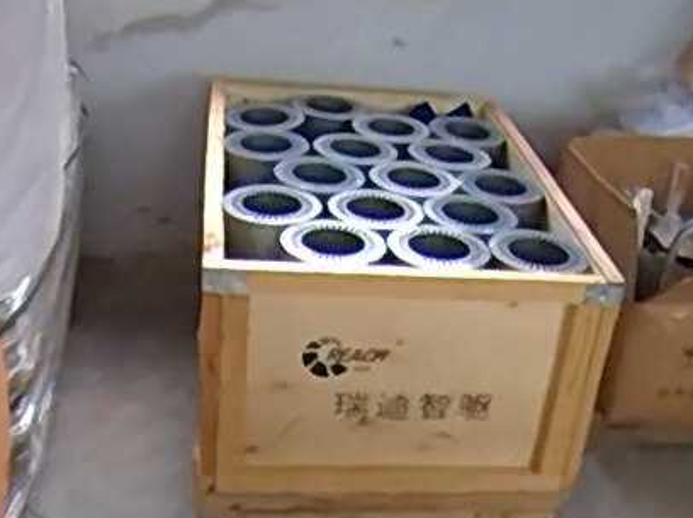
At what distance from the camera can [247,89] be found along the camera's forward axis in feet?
6.63

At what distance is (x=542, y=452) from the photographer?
63.43 inches

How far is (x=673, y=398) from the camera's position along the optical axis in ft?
5.95

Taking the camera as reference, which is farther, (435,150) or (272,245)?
(435,150)

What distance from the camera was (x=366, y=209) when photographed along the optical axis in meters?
1.62

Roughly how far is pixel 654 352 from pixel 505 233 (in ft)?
1.34

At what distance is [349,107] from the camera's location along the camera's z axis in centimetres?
199.6

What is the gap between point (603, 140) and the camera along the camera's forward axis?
2128mm

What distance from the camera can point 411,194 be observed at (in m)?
1.66

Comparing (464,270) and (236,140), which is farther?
(236,140)

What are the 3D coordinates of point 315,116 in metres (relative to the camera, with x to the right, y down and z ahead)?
(-0.059, -0.271, 1.965)

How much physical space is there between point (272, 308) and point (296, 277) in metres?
0.05

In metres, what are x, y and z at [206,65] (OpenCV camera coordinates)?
(-0.291, -0.403, 2.167)

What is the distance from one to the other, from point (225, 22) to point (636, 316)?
103.3cm

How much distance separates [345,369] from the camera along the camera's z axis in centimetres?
149.2

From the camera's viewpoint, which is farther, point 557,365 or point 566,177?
point 566,177

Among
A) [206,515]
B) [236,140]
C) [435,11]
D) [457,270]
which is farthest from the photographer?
[435,11]

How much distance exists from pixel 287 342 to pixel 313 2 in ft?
3.06

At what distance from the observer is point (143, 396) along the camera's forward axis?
1922mm

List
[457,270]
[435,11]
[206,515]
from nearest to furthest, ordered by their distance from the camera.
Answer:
1. [457,270]
2. [206,515]
3. [435,11]

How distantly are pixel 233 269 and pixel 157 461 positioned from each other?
21.85 inches

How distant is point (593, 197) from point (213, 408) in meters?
0.75

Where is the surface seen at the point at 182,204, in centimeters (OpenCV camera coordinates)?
(-36.7, -12.1, 231.4)
